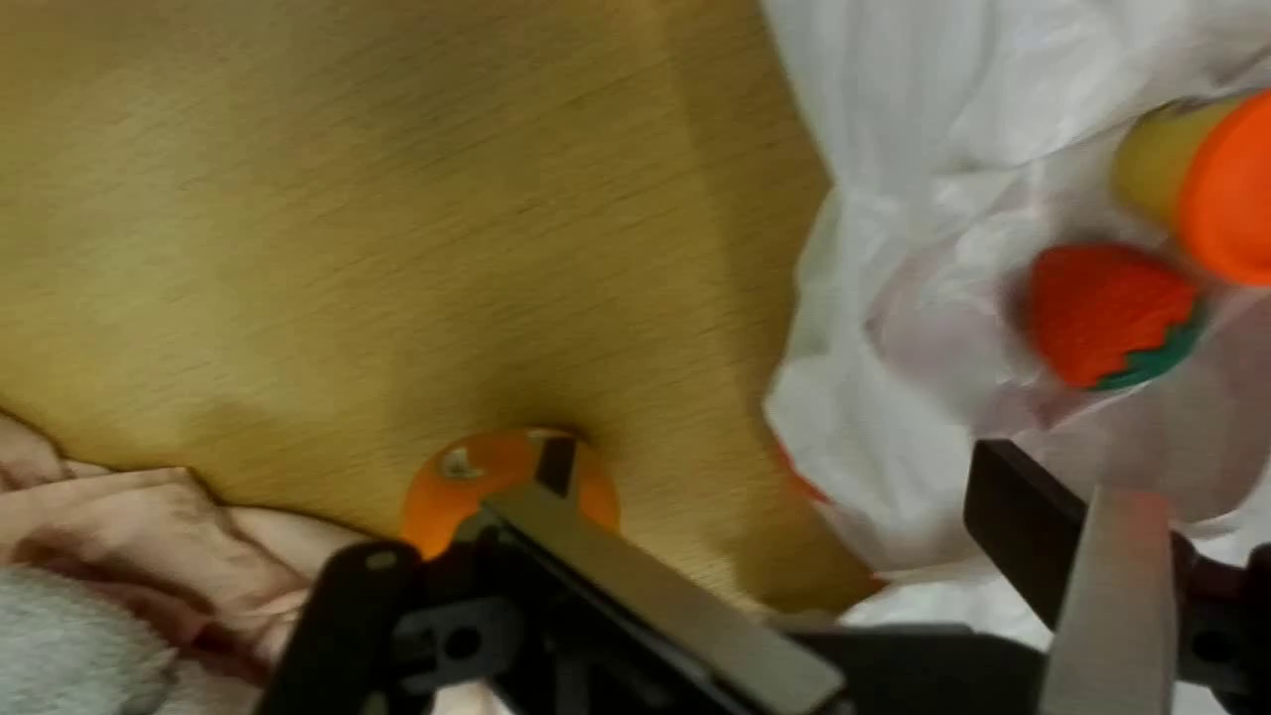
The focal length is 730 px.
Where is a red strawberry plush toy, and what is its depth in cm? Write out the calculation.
Location: (1102, 313)
Opposite edges: (1078, 389), (1136, 248)
Apparent size = √((1136 - 1078)² + (389 - 248)²) = 152 px
Actual size ≈ 4.8 cm
Distance = focal length · actual size / apparent size = 730 · 4.8 / 152 = 23.1 cm
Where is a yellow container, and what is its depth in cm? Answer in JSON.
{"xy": [1157, 168], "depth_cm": 20.9}
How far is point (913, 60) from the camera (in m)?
0.165
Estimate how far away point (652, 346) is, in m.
0.274
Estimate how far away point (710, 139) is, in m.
0.243
